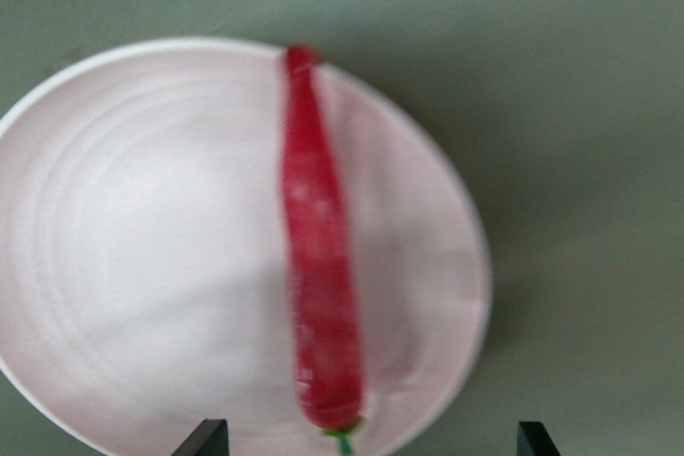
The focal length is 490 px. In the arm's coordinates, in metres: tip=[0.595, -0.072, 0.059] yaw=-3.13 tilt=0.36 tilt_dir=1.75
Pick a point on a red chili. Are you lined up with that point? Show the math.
Red chili: pixel (321, 255)
Where the gripper would land: (373, 324)
Gap right in the image ≈ -0.017 m
Gap up in the image ≈ 0.048 m
Image right, in the arm's axes = (cos(yaw), sin(yaw)) = (cos(-3.13), sin(-3.13)) = (-1.000, -0.012)
Image up, in the arm's axes = (-sin(yaw), cos(yaw)) = (0.012, -1.000)
Move = gap right × image right + gap up × image up = -0.017 × (-1.000, -0.012) + 0.048 × (0.012, -1.000) = (0.018, -0.048) m
New position = tip + move = (0.595, -0.072) + (0.018, -0.048) = (0.613, -0.120) m
Length of the move = √(0.018² + (-0.048)²) = 0.051 m
Lined up (within 0.02 m)? 0.051 ≥ 0.02, so no
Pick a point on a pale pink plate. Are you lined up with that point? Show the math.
Pale pink plate: pixel (150, 255)
Where the gripper would land: (373, 324)
Gap right in the image ≈ -0.093 m
Gap up in the image ≈ 0.038 m
Image right, in the arm's axes = (cos(yaw), sin(yaw)) = (cos(-3.13), sin(-3.13)) = (-1.000, -0.012)
Image up, in the arm's axes = (-sin(yaw), cos(yaw)) = (0.012, -1.000)
Move = gap right × image right + gap up × image up = -0.093 × (-1.000, -0.012) + 0.038 × (0.012, -1.000) = (0.093, -0.037) m
New position = tip + move = (0.595, -0.072) + (0.093, -0.037) = (0.688, -0.109) m
Length of the move = √(0.093² + (-0.037)²) = 0.100 m
Lined up (within 0.02 m)? 0.100 ≥ 0.02, so no
